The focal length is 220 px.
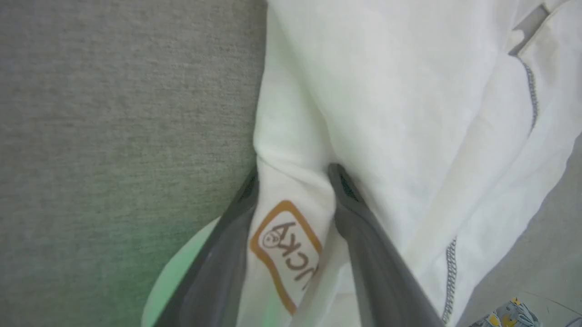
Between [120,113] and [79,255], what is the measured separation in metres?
0.054

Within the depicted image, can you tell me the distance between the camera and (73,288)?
0.077 m

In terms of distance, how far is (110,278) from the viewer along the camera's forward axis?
8.1cm

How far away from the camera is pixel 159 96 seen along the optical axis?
84 millimetres

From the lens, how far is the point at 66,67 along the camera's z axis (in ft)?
0.244

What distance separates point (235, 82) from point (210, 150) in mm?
30

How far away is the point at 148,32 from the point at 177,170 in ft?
0.175

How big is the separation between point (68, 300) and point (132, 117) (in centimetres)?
7.2

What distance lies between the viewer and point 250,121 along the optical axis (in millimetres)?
96

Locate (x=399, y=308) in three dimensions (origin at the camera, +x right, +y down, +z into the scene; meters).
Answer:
(0.027, 0.038, 0.053)

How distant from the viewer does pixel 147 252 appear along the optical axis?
0.277 ft

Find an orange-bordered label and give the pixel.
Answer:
(286, 250)

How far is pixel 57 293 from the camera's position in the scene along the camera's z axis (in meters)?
0.075

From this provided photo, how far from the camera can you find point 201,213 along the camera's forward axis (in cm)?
9.0

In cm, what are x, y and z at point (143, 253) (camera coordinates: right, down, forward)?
(-5.6, 3.8, 8.4)
